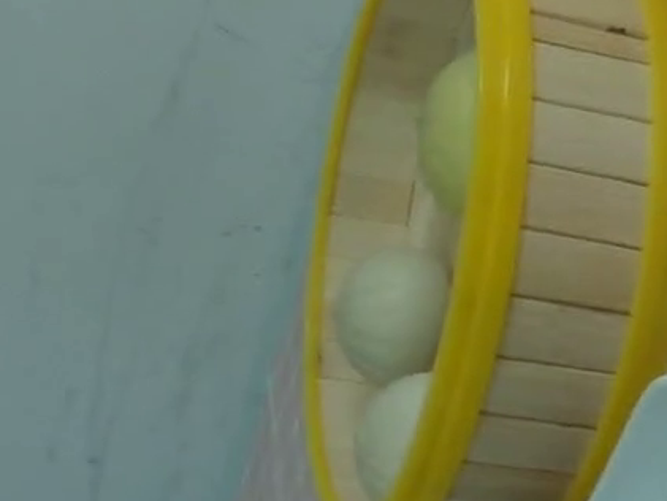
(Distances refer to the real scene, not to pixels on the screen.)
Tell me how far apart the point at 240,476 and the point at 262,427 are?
0.211 ft

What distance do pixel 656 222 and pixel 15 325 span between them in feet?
2.201

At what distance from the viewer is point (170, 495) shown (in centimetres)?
109.7

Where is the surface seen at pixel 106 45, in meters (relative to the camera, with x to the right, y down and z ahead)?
(-0.134, -0.122, 0.902)

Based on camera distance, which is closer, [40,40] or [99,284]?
[40,40]

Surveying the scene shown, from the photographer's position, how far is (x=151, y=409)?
105.4 centimetres

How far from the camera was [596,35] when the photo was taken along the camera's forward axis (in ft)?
1.374

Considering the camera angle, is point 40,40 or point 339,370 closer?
point 339,370

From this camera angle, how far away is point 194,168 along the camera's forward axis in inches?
37.50

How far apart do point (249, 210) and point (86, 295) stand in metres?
0.125

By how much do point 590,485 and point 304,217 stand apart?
0.562 m

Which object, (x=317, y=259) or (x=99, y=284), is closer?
(x=317, y=259)

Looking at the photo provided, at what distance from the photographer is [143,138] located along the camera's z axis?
93.7cm

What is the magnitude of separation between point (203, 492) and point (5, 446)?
14.6cm

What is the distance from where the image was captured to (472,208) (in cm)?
40.1

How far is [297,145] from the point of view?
3.114ft

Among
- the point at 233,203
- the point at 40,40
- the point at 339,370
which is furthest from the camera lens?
the point at 233,203

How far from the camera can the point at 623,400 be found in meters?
0.415

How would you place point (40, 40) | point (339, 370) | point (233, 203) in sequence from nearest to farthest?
point (339, 370) < point (40, 40) < point (233, 203)

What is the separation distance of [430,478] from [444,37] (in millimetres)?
219

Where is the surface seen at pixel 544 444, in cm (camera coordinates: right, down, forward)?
(6.2, 5.8, 42.2)

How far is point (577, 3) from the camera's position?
423 millimetres

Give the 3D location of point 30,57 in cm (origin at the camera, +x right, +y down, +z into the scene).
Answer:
(-17.8, -11.4, 90.3)
